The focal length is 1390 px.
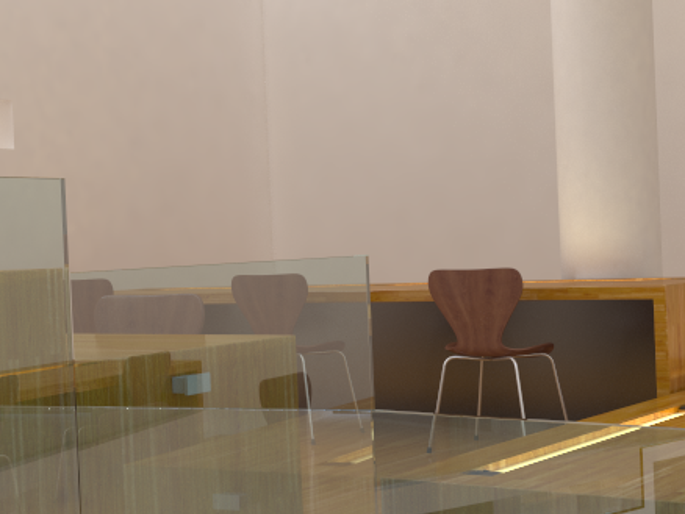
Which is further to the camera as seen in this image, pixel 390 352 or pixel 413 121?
pixel 413 121

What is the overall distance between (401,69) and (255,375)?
578cm

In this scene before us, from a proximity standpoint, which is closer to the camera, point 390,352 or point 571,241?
point 571,241

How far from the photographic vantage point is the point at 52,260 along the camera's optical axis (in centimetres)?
240

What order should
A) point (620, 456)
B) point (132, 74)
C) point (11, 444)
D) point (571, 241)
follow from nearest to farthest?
point (11, 444)
point (620, 456)
point (571, 241)
point (132, 74)

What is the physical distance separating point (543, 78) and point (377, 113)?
3.70 ft

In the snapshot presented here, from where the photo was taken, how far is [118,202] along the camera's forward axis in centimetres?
792

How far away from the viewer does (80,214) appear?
7.67m

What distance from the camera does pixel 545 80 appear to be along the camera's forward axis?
7.99 meters

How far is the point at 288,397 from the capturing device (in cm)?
305

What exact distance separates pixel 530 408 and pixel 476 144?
8.30 feet

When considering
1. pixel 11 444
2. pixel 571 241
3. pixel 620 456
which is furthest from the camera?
pixel 571 241

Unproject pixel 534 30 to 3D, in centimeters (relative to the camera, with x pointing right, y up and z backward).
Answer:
(109, 129, -802)

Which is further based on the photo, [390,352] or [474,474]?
[390,352]

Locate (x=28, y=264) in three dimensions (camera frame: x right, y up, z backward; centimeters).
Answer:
(-54, -1, -235)

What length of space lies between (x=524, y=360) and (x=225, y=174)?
320cm

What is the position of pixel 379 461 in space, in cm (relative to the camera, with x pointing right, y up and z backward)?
(9, -49, -335)

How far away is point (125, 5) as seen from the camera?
8.02m

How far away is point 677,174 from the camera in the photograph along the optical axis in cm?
757

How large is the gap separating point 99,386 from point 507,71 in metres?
5.94

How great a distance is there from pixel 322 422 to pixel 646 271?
3.12m

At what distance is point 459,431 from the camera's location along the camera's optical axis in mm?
3206

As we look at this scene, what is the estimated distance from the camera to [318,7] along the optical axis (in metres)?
8.86
